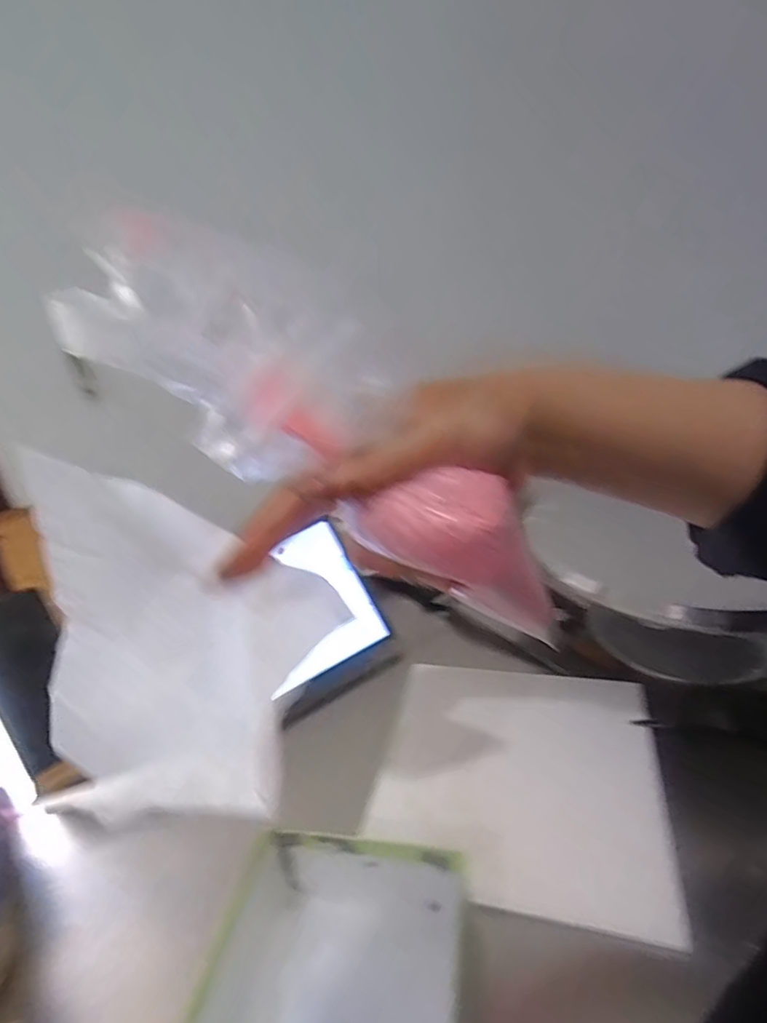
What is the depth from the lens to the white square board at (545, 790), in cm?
44.1
